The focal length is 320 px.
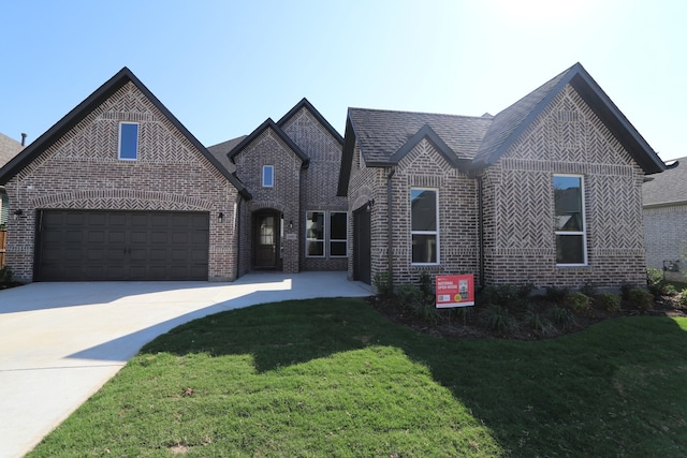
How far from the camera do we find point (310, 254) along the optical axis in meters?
15.6

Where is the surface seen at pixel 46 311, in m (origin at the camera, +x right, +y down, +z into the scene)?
(-6.16, 1.71, 6.72)

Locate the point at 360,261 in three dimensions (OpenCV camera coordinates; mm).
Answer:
(576, 1116, 11227)

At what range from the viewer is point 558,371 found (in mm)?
4195

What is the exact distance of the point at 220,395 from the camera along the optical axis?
324 centimetres

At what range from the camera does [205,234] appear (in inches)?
453

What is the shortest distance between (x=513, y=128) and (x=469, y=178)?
5.36ft

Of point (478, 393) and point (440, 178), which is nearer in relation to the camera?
point (478, 393)

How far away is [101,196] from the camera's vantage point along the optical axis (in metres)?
10.9

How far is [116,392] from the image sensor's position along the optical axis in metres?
3.26

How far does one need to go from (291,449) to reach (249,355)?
1.95 metres

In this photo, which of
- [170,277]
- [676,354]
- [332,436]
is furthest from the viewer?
[170,277]

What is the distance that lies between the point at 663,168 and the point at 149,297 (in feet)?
46.0

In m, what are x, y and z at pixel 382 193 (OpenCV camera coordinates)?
(1.03, -0.93, 8.53)

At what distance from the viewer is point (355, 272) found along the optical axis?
1166cm

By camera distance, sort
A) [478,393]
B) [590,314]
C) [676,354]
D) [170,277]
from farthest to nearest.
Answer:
[170,277], [590,314], [676,354], [478,393]

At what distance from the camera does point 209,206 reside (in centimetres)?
1143

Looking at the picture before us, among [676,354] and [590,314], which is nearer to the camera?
[676,354]

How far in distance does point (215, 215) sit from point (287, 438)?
9.98 m

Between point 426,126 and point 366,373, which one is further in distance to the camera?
point 426,126

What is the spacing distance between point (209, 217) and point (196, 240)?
37.0 inches

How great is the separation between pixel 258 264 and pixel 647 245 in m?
19.1

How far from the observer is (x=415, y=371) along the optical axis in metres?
3.95
